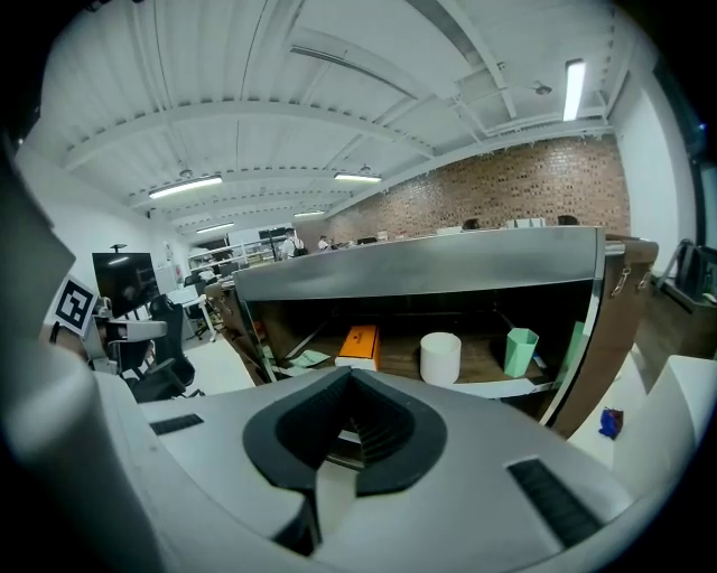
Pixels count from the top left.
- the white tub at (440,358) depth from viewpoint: 292 mm.
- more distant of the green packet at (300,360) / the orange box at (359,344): The green packet.
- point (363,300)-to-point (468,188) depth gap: 1798 mm.
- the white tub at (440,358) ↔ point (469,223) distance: 2506 mm.
